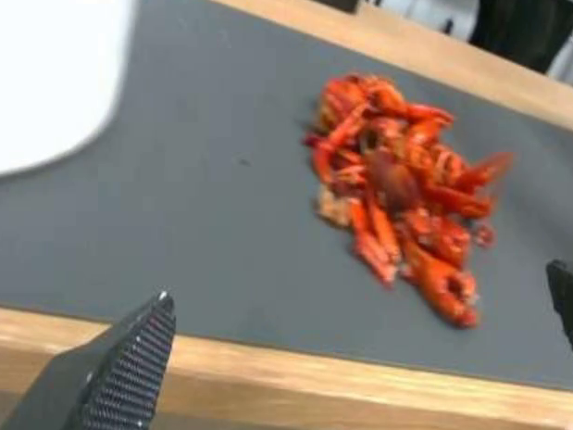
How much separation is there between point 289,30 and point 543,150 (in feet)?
1.031

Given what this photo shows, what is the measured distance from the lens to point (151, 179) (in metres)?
0.261

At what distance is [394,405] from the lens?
20.4 centimetres

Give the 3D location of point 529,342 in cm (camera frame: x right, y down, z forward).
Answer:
(14.8, 5.8, 26.1)

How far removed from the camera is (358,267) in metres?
0.260

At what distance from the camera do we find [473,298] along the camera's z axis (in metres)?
0.263

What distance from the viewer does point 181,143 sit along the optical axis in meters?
0.294

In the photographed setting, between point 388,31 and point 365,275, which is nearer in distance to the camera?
point 365,275

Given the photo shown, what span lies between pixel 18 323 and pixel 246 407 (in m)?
0.092

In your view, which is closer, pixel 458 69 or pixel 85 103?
pixel 85 103

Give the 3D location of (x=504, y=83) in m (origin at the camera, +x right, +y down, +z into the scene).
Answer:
(0.337, -0.151, 0.680)

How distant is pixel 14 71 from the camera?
20.1 cm

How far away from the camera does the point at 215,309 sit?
209 mm

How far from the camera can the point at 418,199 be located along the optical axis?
298 millimetres

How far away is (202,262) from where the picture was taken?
0.746 feet

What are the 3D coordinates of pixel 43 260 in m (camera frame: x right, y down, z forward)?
(-0.103, 0.015, 0.201)

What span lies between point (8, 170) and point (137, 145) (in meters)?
0.072

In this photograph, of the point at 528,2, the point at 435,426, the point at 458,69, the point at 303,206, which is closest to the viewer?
the point at 435,426

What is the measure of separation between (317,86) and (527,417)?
11.23 inches

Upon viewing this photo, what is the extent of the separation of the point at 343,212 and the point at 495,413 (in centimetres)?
12.2

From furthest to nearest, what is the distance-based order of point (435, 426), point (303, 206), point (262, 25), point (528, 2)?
1. point (528, 2)
2. point (262, 25)
3. point (303, 206)
4. point (435, 426)

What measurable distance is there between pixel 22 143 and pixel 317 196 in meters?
0.163
